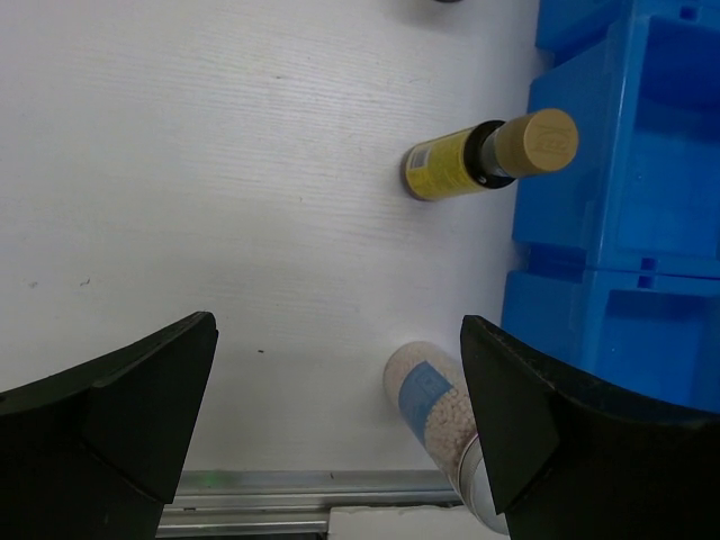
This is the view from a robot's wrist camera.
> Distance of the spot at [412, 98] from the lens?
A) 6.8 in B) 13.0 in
B)
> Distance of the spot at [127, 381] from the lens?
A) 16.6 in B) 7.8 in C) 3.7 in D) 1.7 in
C)
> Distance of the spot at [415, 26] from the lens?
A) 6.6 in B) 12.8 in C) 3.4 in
B)
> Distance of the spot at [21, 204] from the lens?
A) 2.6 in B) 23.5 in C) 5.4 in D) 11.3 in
D)
